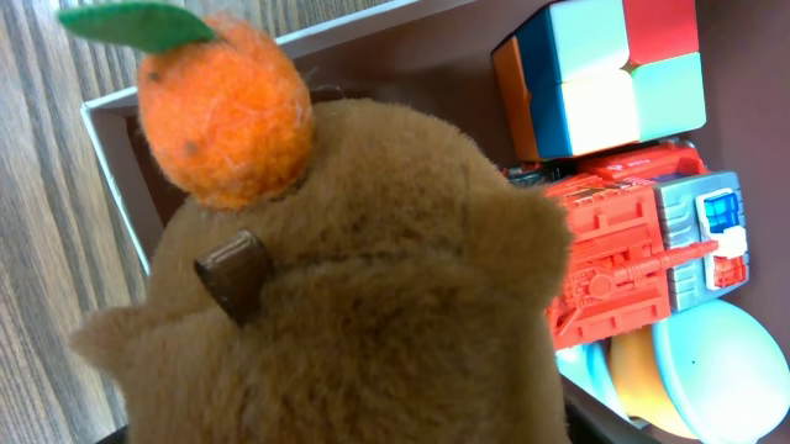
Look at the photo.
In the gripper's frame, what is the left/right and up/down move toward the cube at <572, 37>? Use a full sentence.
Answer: The planar move that aligns the end effector with the cube at <572, 37> is 5.6cm right and 7.2cm up.
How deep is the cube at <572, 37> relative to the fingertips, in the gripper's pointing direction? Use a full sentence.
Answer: Counting only the direction the gripper points, the cube at <572, 37> is ahead of the jaw tips by 6.4cm.
